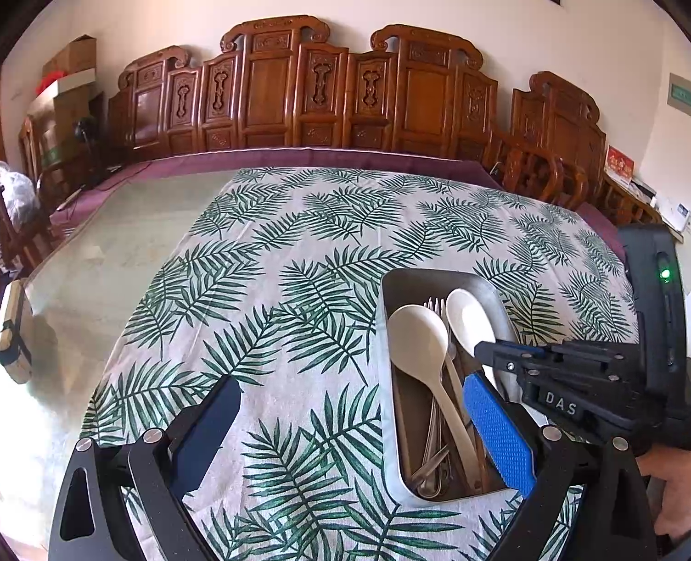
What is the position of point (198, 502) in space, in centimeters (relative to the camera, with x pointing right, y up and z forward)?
(-11.3, -16.5, 14.1)

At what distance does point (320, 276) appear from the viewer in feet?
1.105

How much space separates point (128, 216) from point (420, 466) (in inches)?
25.71

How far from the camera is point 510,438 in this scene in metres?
0.069

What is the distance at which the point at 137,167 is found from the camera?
1.065 m

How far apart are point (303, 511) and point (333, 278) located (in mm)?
250

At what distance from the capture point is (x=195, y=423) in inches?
2.95

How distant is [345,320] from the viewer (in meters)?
0.290

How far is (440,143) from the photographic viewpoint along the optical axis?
3.711 ft

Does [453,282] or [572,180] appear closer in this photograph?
[453,282]

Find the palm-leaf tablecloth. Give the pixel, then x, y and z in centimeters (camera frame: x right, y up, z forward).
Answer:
(307, 259), at (-4.9, 2.7, 36.2)

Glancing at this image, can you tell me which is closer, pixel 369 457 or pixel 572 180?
pixel 369 457

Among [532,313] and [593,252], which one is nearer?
[532,313]

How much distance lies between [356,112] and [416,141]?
11.75 inches

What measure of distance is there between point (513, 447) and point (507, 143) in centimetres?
124.1

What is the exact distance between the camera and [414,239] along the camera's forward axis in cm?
40.8

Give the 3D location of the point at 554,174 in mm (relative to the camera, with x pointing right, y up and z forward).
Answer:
(643, 340, 653)

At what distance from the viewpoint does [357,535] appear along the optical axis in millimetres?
137
